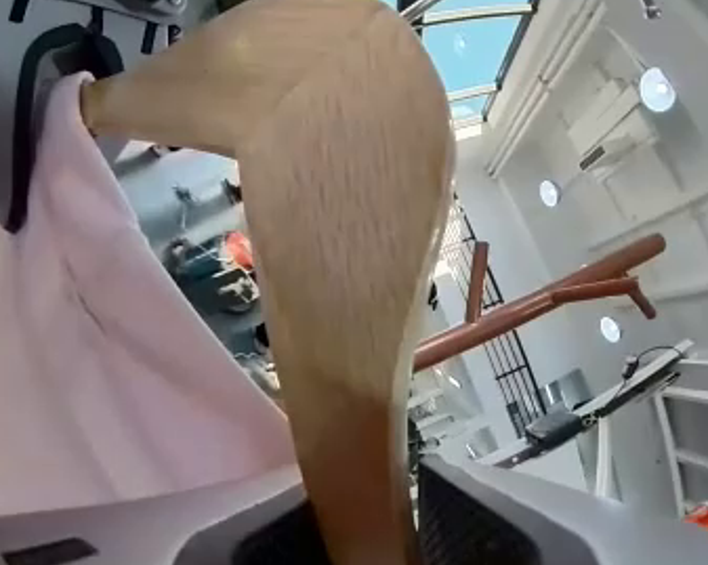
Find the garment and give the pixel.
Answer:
(19,341)

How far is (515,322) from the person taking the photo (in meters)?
0.332

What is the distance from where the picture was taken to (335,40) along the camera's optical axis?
67 mm

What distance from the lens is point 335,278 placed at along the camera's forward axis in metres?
0.071

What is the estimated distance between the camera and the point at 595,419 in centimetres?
46.9

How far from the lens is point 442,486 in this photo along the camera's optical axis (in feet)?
0.255

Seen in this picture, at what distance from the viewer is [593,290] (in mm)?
281

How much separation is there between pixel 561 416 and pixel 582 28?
168.95 inches

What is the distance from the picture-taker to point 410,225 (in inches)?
2.71

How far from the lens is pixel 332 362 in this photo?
7.2 cm

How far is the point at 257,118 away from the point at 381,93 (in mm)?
30

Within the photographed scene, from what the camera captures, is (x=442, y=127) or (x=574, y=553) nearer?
(x=574, y=553)

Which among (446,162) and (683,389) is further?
(683,389)

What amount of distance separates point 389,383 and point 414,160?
0.051 meters

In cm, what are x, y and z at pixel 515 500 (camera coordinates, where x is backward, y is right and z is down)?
(-6.1, 3.8, 5.3)

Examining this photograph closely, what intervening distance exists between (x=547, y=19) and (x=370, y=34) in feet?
15.657

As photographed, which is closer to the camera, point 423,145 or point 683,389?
point 423,145

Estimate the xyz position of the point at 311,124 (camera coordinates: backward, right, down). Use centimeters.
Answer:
(-7.0, -1.0, -3.7)

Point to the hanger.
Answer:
[343,215]
